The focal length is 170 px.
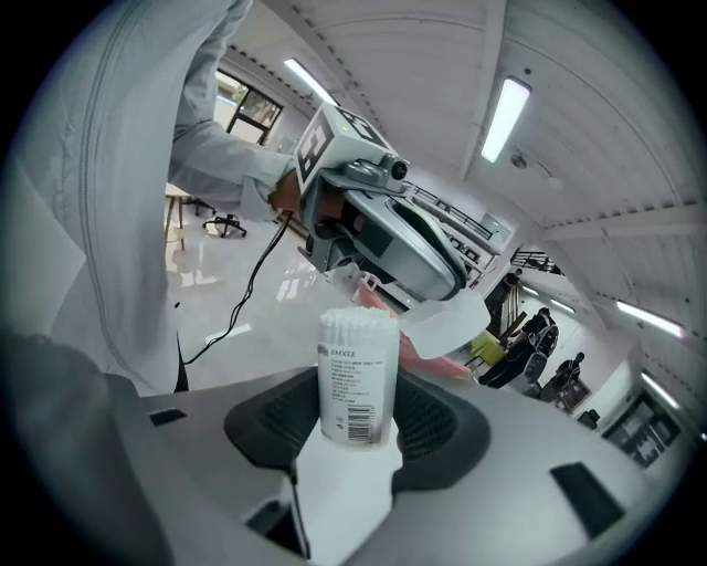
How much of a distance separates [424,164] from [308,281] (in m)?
3.41

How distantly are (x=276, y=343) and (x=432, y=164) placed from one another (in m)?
4.19

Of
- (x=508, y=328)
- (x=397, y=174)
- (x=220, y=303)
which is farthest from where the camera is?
(x=508, y=328)

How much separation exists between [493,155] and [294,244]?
3.55m

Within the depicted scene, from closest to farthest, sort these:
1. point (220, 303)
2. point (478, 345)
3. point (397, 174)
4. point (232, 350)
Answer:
1. point (397, 174)
2. point (232, 350)
3. point (220, 303)
4. point (478, 345)

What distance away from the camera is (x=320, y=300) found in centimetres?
224.0

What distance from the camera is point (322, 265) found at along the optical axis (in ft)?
0.62

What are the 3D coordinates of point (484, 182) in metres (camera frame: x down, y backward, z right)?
(-2.003, -2.494, 2.465)

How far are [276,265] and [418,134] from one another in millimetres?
3427

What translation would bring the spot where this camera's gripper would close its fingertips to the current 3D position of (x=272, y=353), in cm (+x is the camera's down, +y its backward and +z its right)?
(53.0, -120.0, -73.1)

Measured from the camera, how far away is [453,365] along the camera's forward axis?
56.4 cm

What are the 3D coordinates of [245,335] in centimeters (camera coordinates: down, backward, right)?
(43.5, -128.2, -97.9)

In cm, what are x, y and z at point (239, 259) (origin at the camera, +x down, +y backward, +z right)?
(-36.1, -197.9, -159.7)

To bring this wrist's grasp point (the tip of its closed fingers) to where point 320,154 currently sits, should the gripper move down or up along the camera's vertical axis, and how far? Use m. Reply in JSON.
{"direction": "up", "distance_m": 0.164}

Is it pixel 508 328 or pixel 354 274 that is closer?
pixel 354 274

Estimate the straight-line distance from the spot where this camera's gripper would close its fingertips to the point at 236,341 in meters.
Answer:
1.54

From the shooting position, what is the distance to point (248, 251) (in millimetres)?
2233

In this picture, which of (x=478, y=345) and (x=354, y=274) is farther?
(x=354, y=274)

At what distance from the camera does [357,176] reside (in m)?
0.12

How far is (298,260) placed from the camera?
284.2cm

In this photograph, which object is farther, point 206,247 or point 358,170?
point 206,247

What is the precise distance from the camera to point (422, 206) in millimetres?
2993

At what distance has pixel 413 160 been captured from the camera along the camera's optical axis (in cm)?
309.0

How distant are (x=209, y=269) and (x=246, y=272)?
1.485 ft

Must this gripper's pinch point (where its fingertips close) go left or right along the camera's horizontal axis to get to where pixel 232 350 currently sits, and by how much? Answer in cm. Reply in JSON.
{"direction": "left", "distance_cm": 99.2}

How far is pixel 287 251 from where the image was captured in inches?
113.62

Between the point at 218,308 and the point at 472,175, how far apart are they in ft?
14.64
